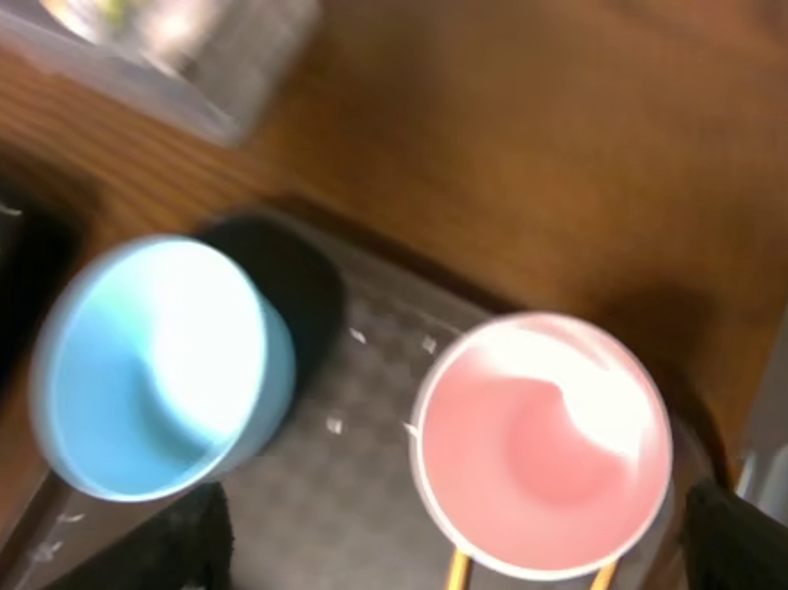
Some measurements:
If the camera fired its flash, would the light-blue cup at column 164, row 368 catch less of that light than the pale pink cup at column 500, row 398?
Yes.
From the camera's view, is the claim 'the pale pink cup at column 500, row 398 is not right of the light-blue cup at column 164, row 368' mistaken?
Yes.
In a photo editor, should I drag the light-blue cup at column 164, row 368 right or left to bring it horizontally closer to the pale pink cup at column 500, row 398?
Right.
